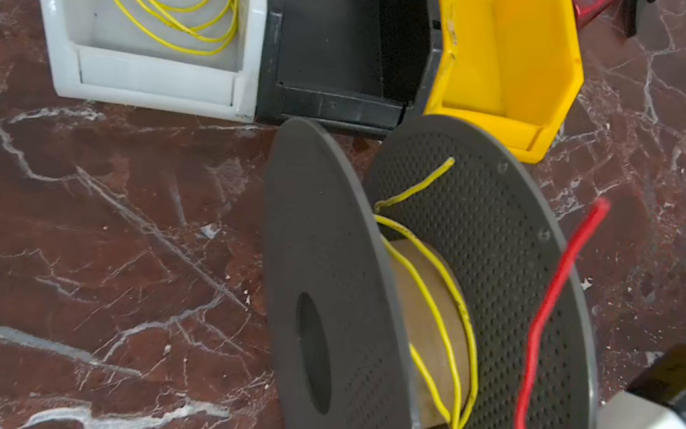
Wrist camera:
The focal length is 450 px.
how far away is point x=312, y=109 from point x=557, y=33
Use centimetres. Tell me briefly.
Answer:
About 21.2 cm, straight-line.
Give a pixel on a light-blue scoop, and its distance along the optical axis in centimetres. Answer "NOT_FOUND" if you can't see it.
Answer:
NOT_FOUND
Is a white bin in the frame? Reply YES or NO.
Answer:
YES
